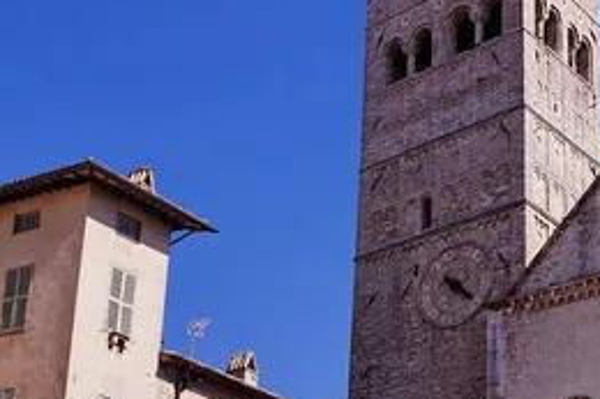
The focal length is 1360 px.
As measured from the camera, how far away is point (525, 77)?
40.2 meters

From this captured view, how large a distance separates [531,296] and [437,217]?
643cm

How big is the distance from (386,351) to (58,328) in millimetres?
16620

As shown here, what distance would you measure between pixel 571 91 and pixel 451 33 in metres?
4.23

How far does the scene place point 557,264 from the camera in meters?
34.7

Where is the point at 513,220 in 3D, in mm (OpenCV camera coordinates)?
(6019, 587, 38127)

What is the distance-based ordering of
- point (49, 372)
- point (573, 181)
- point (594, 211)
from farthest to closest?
1. point (573, 181)
2. point (594, 211)
3. point (49, 372)

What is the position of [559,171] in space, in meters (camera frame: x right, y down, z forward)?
(7.76, -0.83, 40.44)

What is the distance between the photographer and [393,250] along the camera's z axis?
41219 millimetres

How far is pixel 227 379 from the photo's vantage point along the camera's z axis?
2724 centimetres

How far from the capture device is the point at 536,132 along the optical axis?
39.9 m

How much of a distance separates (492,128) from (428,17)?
19.5 feet

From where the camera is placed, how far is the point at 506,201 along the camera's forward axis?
127ft

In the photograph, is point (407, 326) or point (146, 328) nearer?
point (146, 328)

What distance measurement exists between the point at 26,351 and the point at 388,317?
1700cm

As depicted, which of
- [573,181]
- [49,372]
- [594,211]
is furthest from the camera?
[573,181]

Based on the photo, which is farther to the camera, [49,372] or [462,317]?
[462,317]

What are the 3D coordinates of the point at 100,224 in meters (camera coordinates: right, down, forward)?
(-3.81, 0.49, 25.92)

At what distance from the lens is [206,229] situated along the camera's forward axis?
2790 cm

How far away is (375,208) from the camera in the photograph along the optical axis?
42535mm

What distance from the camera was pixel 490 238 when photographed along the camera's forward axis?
127 ft

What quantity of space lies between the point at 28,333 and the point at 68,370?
1492 mm

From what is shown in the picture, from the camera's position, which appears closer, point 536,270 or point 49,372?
point 49,372
